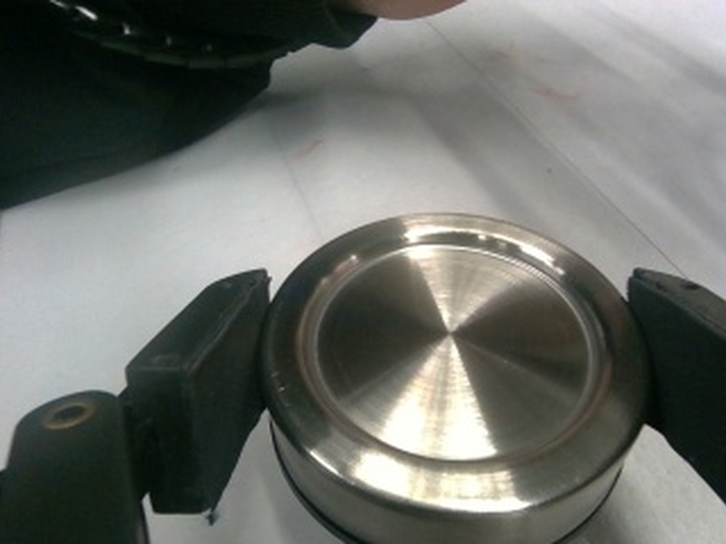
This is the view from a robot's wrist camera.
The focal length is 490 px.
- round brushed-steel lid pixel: column 450, row 363
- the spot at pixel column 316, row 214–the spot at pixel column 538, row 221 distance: 3.0 inches
